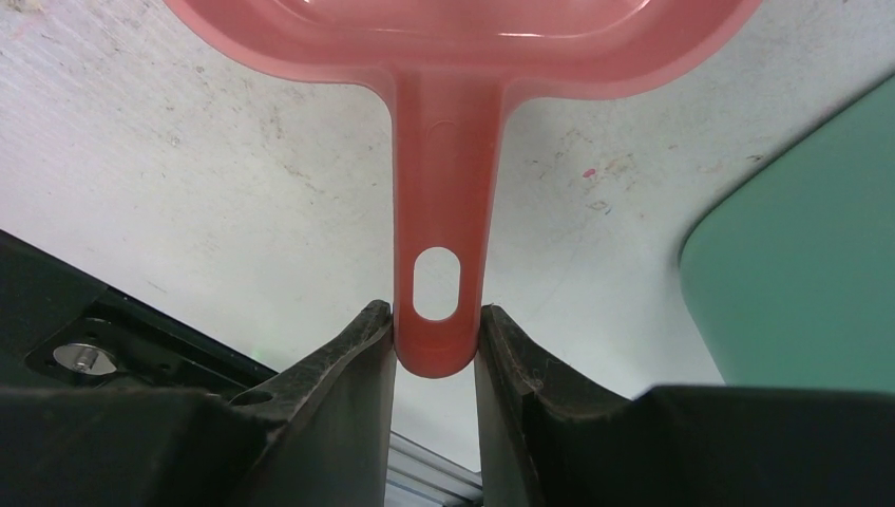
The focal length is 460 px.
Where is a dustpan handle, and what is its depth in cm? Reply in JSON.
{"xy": [449, 105], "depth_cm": 10.8}
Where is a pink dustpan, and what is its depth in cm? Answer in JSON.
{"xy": [455, 58], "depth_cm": 11.1}
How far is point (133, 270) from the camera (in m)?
0.215
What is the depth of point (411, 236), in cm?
12.1
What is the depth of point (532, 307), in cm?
26.1
